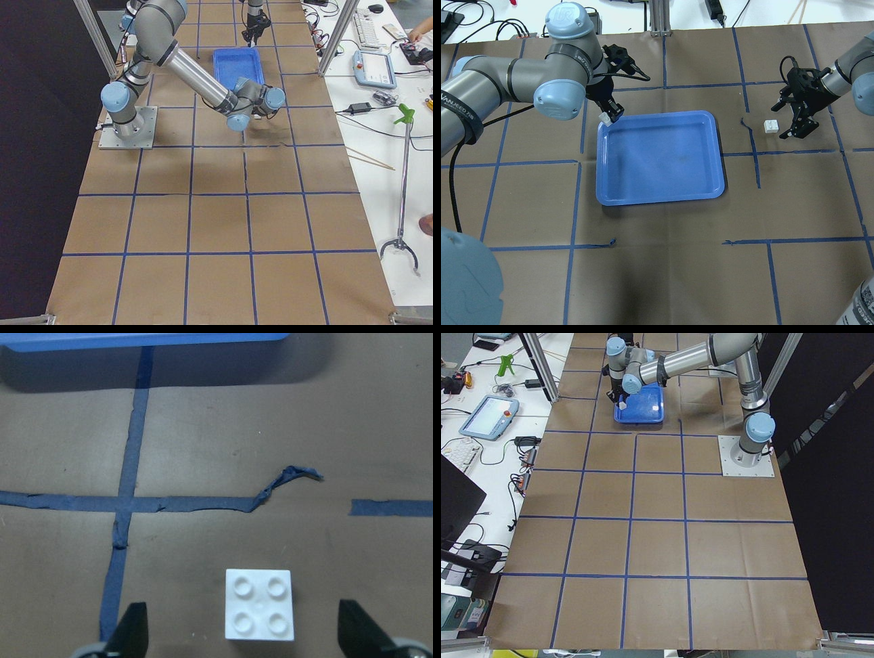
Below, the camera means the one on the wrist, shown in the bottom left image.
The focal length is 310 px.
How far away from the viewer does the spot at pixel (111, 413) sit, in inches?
8.6
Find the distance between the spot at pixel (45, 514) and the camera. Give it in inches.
7.6
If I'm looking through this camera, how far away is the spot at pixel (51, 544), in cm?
18.7
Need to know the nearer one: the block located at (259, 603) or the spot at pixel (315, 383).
block located at (259, 603)
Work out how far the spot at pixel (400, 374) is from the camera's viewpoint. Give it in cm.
21.7
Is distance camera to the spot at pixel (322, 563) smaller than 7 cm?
no
